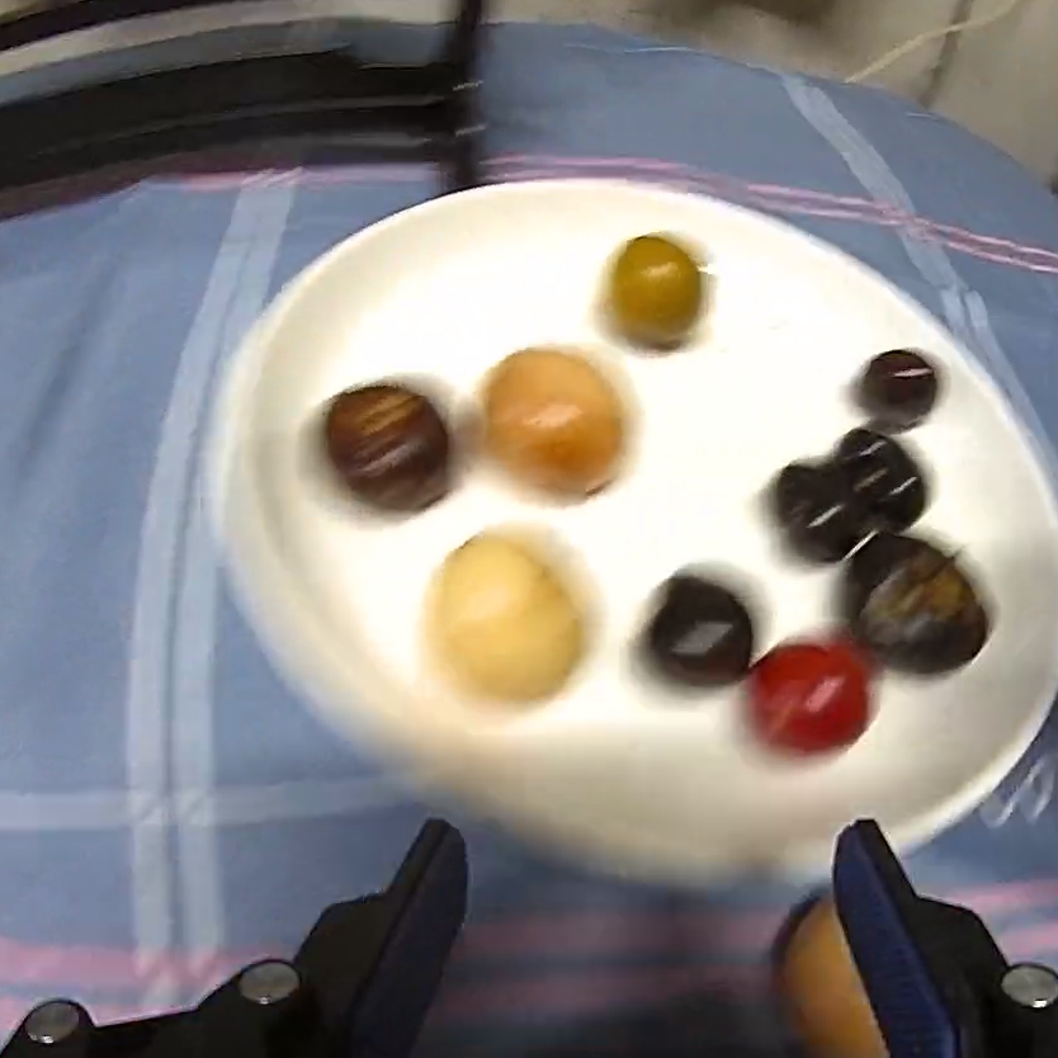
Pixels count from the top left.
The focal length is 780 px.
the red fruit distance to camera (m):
0.18
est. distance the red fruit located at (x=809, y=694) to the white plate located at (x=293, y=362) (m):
0.17
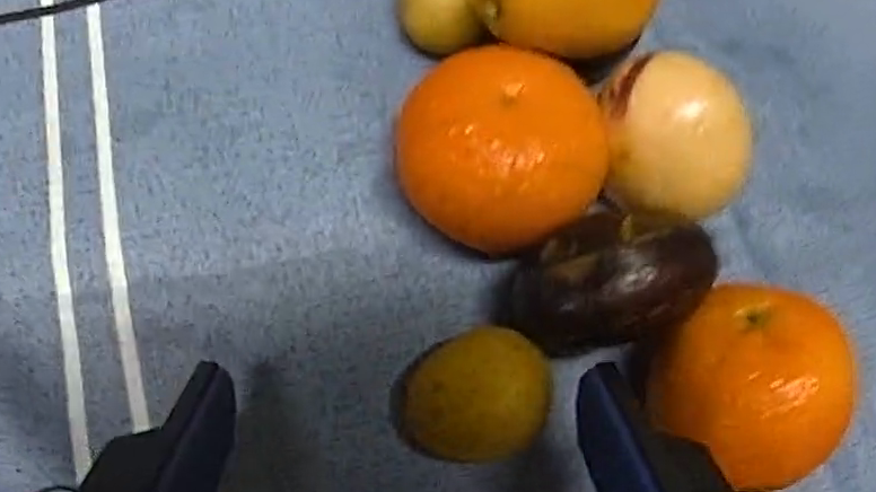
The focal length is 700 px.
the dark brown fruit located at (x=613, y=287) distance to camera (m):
0.13
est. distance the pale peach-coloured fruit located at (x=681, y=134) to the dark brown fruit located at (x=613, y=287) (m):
0.04
